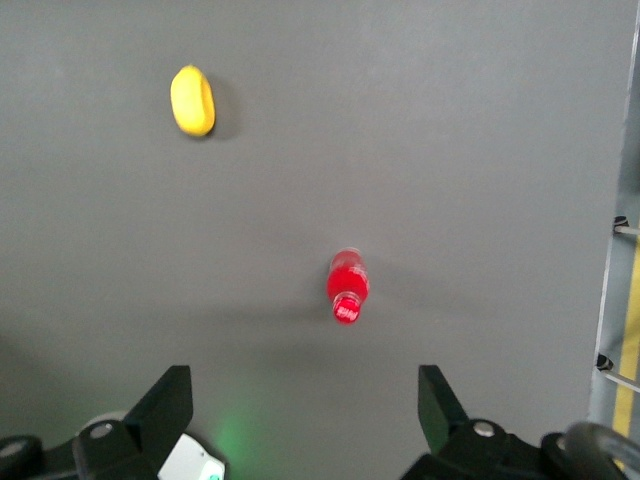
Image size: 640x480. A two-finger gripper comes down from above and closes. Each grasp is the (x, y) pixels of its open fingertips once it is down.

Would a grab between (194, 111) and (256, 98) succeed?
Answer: No

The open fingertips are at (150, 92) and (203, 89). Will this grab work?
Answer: No

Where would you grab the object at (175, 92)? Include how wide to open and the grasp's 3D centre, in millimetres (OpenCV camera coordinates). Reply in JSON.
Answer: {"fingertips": [[195, 137], [203, 69]], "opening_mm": 90, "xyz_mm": [-170, -187, 523]}

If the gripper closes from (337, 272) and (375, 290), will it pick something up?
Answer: No

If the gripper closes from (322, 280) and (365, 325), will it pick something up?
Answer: Yes

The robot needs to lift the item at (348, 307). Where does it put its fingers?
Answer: [[323, 302], [369, 301]]

